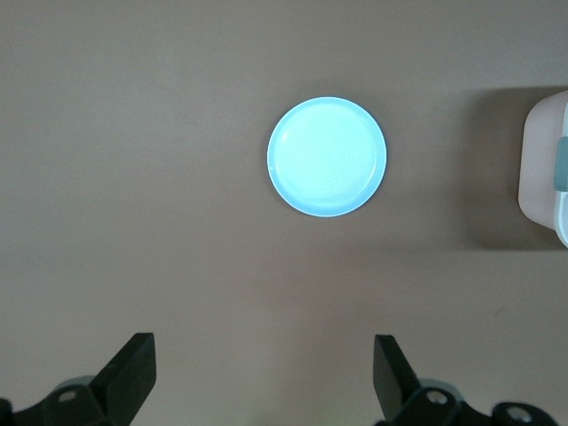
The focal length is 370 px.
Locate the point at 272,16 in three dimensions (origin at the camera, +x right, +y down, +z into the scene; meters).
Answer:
(-0.017, -0.300, 0.569)

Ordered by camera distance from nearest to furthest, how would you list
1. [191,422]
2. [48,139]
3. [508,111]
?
[508,111] < [48,139] < [191,422]

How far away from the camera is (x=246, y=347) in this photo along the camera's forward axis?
2.176 ft

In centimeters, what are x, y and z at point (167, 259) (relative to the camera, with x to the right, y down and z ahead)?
(-20.0, 8.0, 64.4)

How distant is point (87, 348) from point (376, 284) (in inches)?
21.06

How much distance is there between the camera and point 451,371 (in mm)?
650

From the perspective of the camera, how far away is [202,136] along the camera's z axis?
605 millimetres

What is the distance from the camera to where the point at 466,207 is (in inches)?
23.65

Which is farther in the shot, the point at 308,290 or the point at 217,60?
the point at 308,290

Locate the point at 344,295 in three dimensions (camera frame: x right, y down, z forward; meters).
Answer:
(0.104, 0.142, 0.637)

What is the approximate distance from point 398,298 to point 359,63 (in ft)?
1.28

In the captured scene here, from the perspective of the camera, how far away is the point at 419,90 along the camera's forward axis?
1.886ft

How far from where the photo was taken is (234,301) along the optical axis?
0.65 metres

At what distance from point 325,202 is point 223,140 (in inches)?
7.58

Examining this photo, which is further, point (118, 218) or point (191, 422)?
point (191, 422)

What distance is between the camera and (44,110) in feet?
2.01

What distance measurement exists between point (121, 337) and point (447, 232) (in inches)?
23.61

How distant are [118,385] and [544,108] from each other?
607 millimetres

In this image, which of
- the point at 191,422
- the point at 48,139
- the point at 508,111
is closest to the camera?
the point at 508,111

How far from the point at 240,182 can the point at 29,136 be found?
0.36m

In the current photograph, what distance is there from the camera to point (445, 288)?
2.051 feet

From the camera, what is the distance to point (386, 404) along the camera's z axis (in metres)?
0.13
